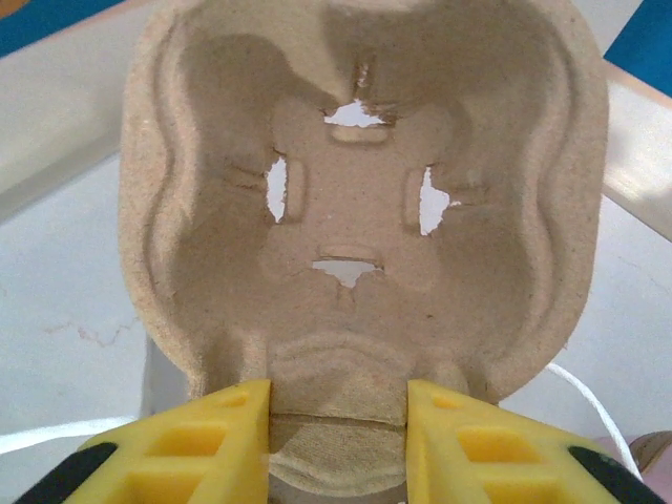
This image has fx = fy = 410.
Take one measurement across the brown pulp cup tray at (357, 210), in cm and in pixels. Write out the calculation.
True span ≈ 9.4 cm
Opposite edges: (121, 252), (594, 252)
Span in pixels = 594 - 121 = 473 px
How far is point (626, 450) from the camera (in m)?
0.332
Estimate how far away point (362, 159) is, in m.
0.119
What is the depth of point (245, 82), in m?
0.098
